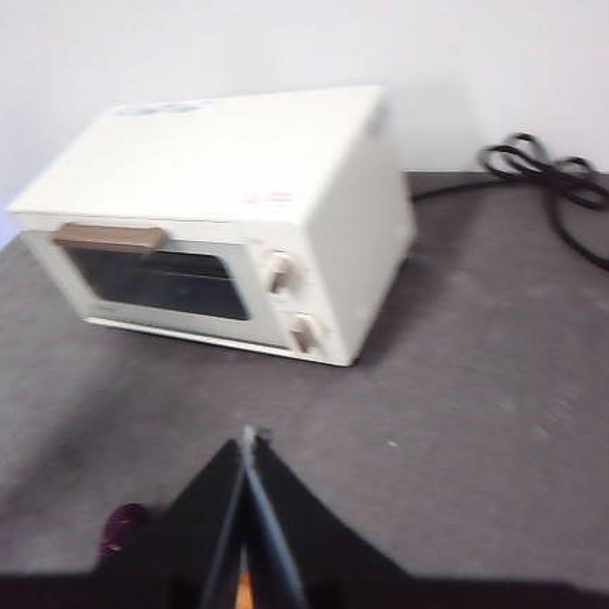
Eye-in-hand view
What direction, left or right, puts the gripper in line with the oven at (x=225, y=232)?
Should be left.
How far is the oven at (x=225, y=232) beyond where the jaws currently end, along the gripper axis?
Estimated 0.413 m.
